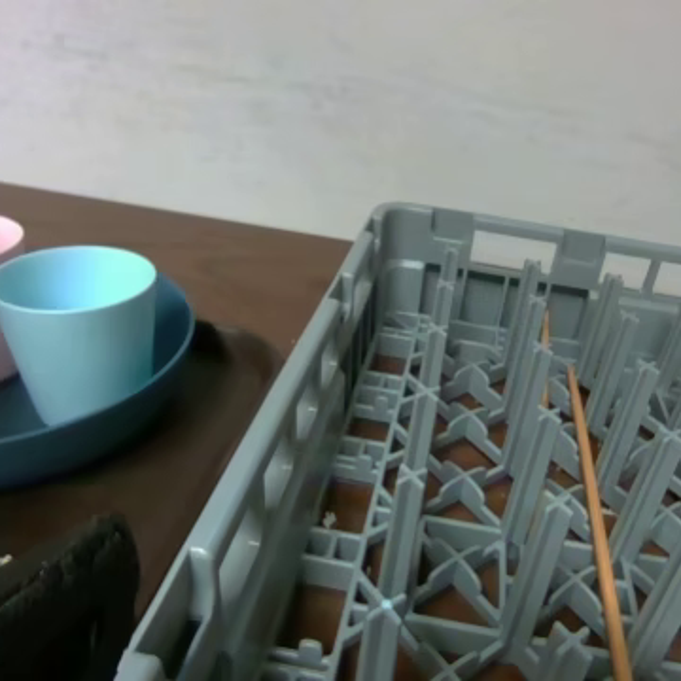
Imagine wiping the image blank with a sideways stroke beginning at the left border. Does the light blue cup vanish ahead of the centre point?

Yes

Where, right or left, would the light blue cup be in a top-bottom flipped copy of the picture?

Left

